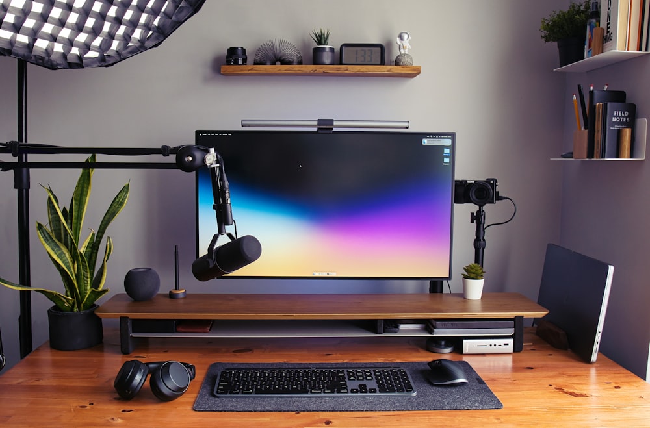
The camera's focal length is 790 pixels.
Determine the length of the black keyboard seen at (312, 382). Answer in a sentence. The estimate for the length of the black keyboard seen at (312, 382) is 44 centimetres.
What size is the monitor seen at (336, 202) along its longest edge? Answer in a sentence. End to end, the monitor seen at (336, 202) spans about 66 centimetres.
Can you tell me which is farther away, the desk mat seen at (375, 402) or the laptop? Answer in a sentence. Between the desk mat seen at (375, 402) and the laptop, the one lying at greater depth is the laptop.
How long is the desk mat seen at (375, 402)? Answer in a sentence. Judging from the image, the desk mat seen at (375, 402) is about 63 centimetres long.
